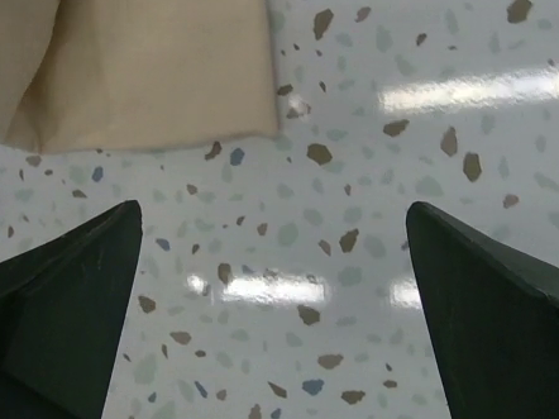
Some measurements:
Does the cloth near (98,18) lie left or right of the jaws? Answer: Hmm, left.
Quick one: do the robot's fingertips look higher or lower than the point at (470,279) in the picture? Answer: In the picture, the robot's fingertips appear higher than the point at (470,279).
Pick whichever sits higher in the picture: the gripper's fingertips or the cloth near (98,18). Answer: The cloth near (98,18) is higher in the picture.
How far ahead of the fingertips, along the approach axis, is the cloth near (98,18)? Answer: About 282 millimetres along the axis.
